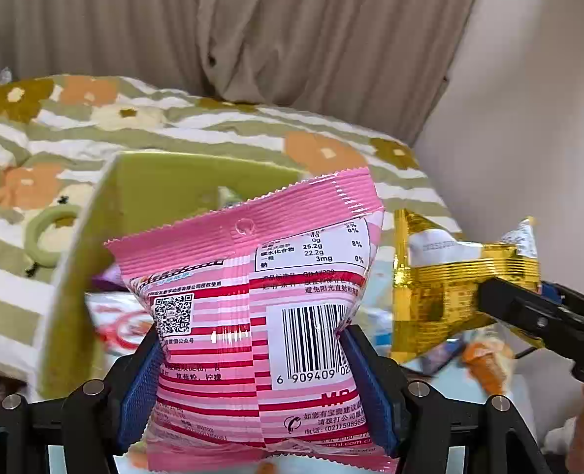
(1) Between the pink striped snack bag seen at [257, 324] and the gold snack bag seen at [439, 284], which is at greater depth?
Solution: the gold snack bag
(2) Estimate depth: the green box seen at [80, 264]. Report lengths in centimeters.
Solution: 23.7 cm
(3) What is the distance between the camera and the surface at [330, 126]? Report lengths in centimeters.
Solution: 126.4 cm
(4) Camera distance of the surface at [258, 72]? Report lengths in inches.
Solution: 44.6 in
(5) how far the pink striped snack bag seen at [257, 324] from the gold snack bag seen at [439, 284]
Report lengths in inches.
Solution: 4.5 in
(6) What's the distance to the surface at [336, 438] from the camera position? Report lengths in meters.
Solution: 0.086 m
